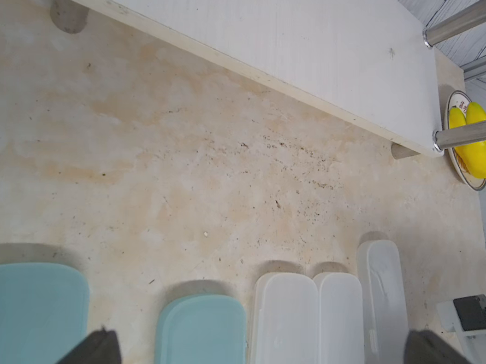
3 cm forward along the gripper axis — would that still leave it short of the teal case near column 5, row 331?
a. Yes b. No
a.
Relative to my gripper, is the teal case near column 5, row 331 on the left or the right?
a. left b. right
a.
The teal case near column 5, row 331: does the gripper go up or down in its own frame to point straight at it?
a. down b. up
a.
